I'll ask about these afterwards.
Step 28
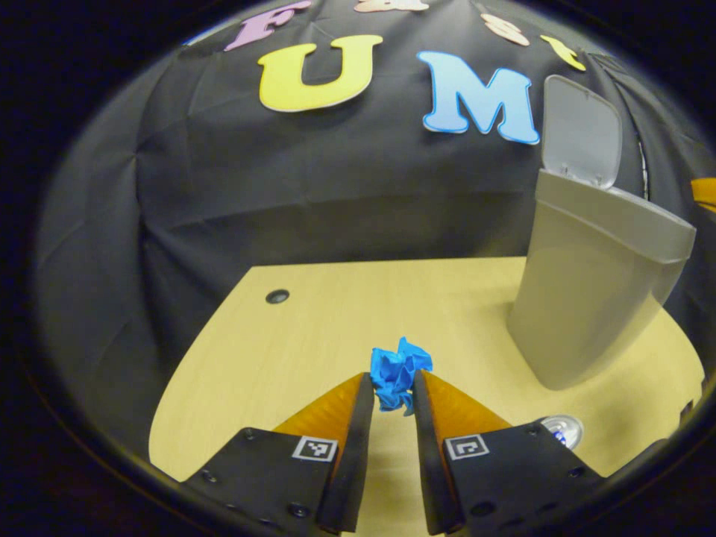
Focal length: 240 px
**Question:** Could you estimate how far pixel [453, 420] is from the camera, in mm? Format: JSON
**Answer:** {"result_mm": 77}

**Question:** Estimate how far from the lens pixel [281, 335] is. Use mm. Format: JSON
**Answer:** {"result_mm": 401}

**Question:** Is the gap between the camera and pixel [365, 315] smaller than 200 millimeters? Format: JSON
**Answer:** {"result": false}

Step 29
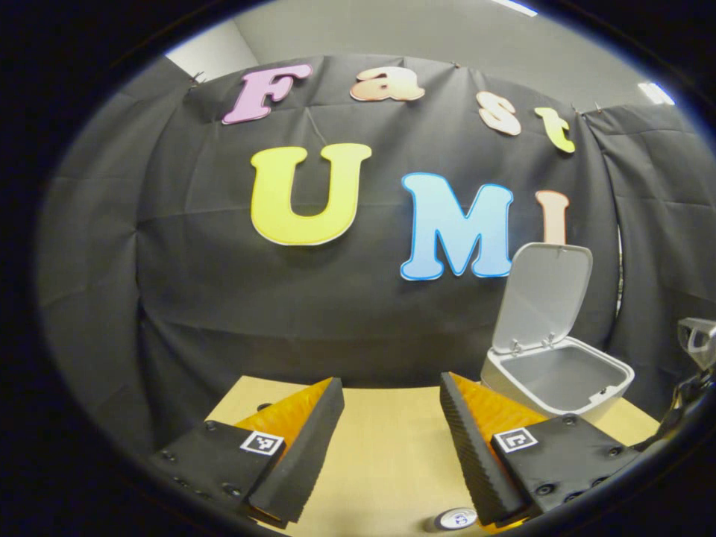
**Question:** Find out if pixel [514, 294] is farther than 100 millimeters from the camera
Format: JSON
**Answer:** {"result": true}

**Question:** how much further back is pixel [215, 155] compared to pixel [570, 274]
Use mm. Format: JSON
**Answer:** {"result_mm": 316}

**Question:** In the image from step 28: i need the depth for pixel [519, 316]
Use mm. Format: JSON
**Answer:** {"result_mm": 309}

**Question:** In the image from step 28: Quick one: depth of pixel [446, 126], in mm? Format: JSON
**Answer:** {"result_mm": 473}

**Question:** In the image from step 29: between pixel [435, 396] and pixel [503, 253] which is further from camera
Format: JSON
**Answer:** {"result": "pixel [503, 253]"}

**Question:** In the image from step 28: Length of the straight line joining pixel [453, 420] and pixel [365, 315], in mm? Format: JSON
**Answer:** {"result_mm": 359}

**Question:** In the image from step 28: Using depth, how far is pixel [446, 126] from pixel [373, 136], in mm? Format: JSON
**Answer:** {"result_mm": 190}

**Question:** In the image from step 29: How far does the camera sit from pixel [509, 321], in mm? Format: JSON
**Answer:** {"result_mm": 309}

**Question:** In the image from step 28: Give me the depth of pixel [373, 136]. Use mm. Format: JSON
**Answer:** {"result_mm": 502}

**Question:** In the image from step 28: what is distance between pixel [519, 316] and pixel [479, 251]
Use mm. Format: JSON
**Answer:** {"result_mm": 394}

